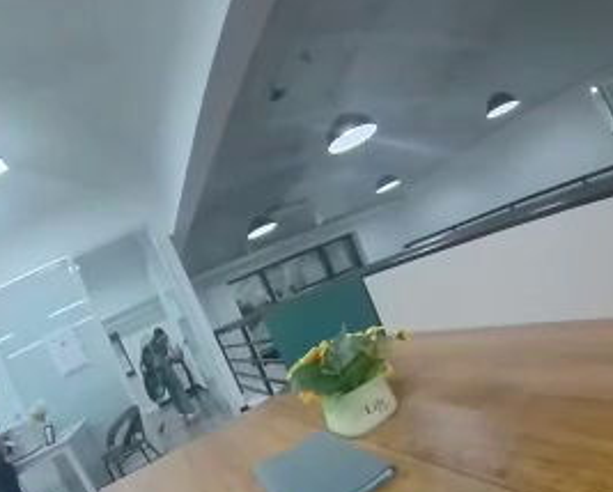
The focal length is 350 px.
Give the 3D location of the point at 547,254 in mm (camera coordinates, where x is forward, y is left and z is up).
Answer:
(659, -474, 10)

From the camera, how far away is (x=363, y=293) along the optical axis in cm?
118.8

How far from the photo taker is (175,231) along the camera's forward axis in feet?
11.632

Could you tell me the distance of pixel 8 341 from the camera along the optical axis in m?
2.606

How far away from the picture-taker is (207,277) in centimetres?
522.3

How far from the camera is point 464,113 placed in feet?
18.370

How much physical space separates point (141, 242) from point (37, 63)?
80.37 inches

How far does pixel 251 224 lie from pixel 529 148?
4.348m

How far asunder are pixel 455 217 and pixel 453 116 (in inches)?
67.66

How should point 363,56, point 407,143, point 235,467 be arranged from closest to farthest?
point 235,467 < point 363,56 < point 407,143

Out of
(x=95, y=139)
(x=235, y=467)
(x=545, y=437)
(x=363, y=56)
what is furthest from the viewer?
(x=363, y=56)

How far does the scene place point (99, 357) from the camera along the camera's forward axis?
9.665 ft

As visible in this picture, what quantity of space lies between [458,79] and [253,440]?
5.899m

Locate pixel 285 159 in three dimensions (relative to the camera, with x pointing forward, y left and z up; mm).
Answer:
(5238, 278, 1252)

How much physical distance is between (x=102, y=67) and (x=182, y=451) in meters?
3.135

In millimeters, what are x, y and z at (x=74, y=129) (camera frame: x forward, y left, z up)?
(3016, 2153, 1271)

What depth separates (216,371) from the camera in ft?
10.787

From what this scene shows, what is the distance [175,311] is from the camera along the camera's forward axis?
11.688ft

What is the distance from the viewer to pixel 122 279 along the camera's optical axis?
354.5cm

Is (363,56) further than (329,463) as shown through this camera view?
Yes

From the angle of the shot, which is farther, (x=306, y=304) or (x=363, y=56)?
(x=363, y=56)

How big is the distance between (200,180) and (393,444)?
2677mm

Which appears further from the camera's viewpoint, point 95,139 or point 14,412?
point 95,139
